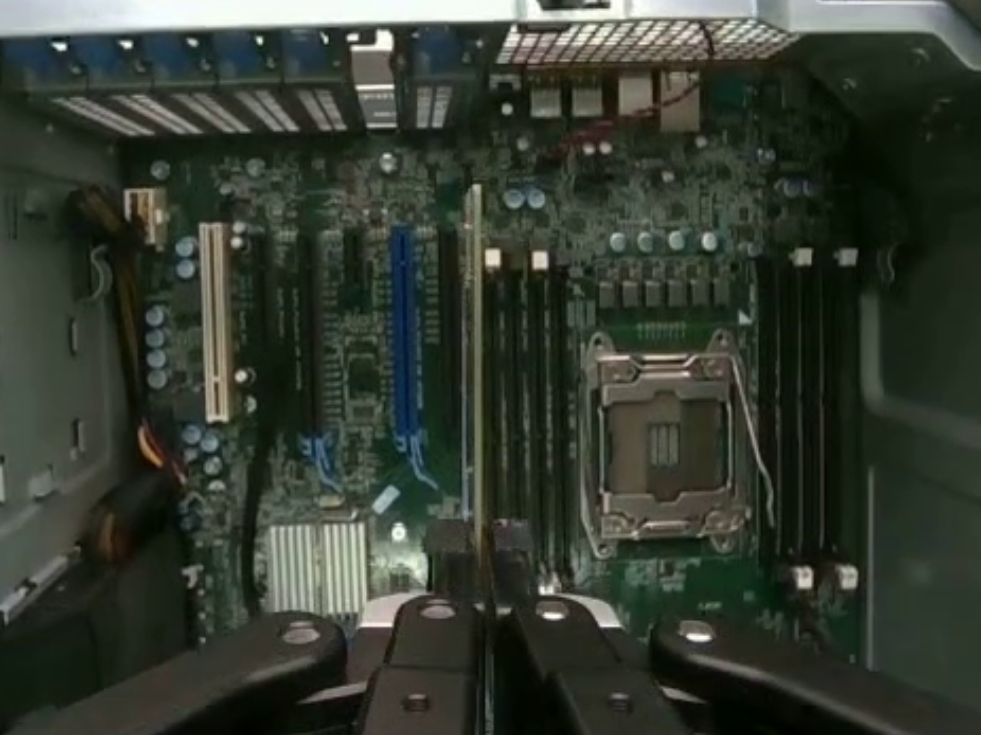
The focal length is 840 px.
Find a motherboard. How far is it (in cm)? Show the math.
Position in the image: (577, 329)
Endpoints: (146, 368), (854, 361)
Size in the image = sqrt((854 - 146)^2 + (368 - 361)^2) = 708 px
Real size ≈ 31.7 cm
Depth = focal length * real size / size in the image = 840 * 31.7 / 708 = 37.6 cm
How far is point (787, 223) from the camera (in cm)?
37.6
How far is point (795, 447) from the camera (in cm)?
37.8
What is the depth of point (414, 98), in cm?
29.9
